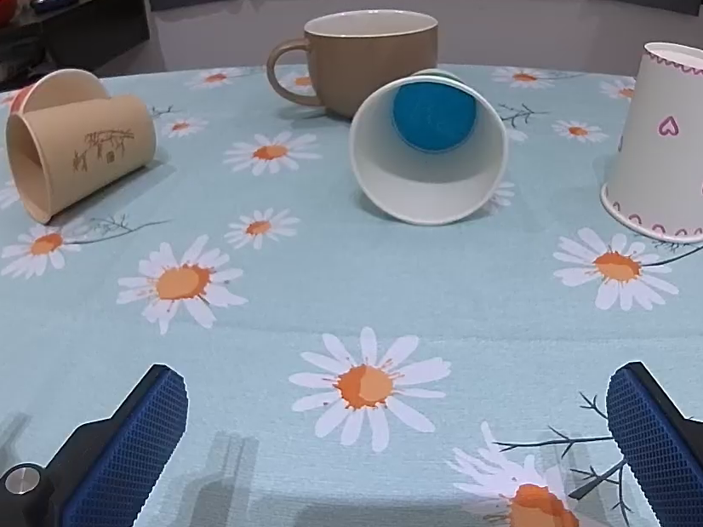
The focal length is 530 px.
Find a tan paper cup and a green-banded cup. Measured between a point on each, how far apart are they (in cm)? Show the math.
Tan paper cup: pixel (77, 152), depth ≈ 25.9 cm
Green-banded cup: pixel (430, 160), depth ≈ 29.5 cm
Gap in the image plane ≈ 20.1 cm
Depth gap = 29.5 - 25.9 = 3.6 cm
Distance = √(gap in the image plane² + depth gap²) = √(20.1² + 3.6²) = 20.4 cm
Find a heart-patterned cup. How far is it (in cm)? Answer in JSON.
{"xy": [672, 140], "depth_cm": 22.6}
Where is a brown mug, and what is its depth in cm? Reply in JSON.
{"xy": [365, 63], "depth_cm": 33.8}
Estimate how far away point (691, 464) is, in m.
0.07
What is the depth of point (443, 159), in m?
0.29
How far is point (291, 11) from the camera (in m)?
0.97
